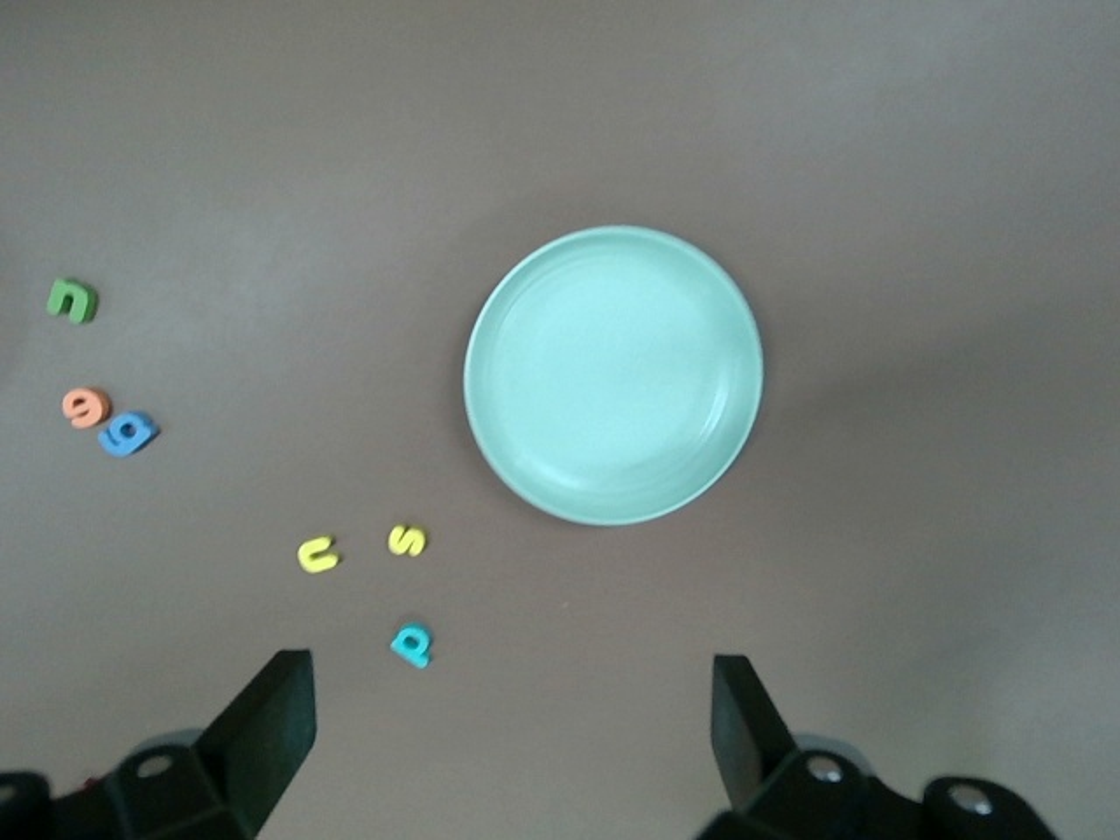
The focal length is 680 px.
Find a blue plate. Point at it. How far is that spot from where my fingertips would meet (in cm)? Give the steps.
Where the fingertips would meet: pixel (519, 669), depth ≈ 16.4 cm
Blue plate: pixel (613, 377), depth ≈ 46.9 cm
Forward = object depth − fingertip depth = 46.9 − 16.4 = 30.5 cm
Right of the fingertips ≈ 4.5 cm
Down from the fingertips ≈ -9.1 cm
Total distance = √(forward² + right² + down²) = √(30.5² + 4.5² + (-9.1)²) = 32.1 cm
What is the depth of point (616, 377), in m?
0.470
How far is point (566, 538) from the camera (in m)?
0.498
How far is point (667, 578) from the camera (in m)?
0.509
